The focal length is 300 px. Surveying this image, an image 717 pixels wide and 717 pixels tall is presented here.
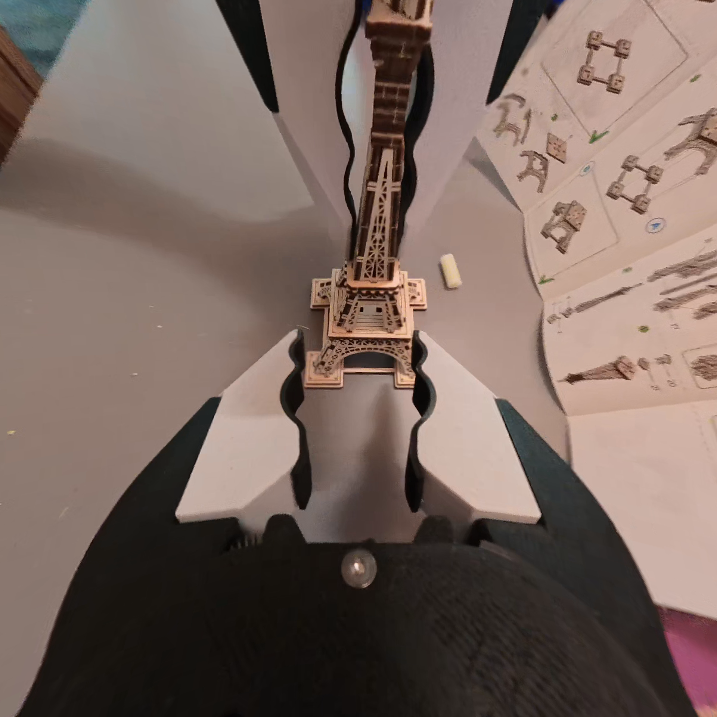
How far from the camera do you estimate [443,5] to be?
0.260 ft

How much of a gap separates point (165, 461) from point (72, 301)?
236mm

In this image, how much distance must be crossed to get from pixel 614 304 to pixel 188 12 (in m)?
0.59

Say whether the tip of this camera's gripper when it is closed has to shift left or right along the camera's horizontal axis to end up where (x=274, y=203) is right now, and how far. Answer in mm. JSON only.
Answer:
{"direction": "left", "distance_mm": 73}

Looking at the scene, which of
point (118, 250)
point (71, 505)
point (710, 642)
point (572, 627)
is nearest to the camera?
point (572, 627)

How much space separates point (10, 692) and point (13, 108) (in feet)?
3.11

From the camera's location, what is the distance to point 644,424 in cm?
15.6

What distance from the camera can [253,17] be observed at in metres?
0.08

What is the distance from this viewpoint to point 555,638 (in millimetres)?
43

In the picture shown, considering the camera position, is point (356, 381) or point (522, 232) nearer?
point (356, 381)

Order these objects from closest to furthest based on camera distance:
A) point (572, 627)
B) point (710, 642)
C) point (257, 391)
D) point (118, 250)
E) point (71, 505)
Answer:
point (572, 627) < point (257, 391) < point (710, 642) < point (71, 505) < point (118, 250)

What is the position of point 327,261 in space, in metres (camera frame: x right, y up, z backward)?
(-0.024, 0.076, -0.236)

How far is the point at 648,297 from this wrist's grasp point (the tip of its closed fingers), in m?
0.16

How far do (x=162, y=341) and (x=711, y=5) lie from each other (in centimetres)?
36.1

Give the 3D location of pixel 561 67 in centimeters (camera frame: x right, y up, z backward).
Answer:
(13.7, 19.6, -20.3)

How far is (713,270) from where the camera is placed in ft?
0.47

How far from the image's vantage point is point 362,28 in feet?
1.16

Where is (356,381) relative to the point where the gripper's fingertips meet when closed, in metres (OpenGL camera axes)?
(-0.001, -0.029, -0.047)

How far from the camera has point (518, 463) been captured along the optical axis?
0.235 ft

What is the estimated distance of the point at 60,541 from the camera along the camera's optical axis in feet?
0.54

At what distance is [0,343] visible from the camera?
0.694 feet

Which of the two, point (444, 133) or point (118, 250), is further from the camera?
point (118, 250)

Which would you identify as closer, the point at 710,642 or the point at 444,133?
the point at 444,133

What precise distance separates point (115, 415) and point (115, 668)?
0.642 ft

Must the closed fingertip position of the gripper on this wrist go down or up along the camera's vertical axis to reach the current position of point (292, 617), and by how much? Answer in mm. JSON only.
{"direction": "down", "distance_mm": 53}

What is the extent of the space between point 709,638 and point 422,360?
181mm

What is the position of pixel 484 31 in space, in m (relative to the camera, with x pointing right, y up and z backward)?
(0.035, 0.091, -0.084)
